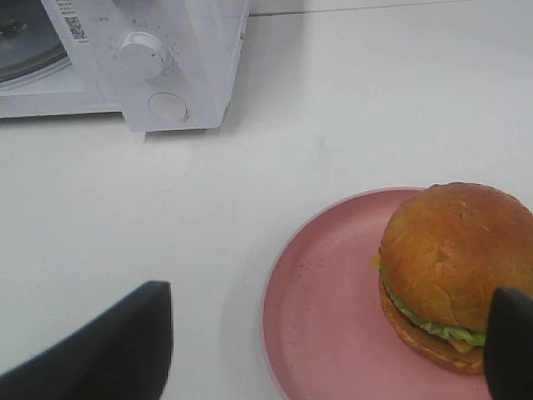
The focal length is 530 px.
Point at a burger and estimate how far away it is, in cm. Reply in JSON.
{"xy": [465, 256], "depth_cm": 30.7}
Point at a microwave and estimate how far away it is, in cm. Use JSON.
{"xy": [196, 12], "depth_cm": 46.4}
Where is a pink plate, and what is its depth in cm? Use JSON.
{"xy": [323, 343], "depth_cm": 37.3}
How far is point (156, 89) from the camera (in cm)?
49.9
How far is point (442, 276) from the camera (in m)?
0.309
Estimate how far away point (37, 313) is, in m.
0.416
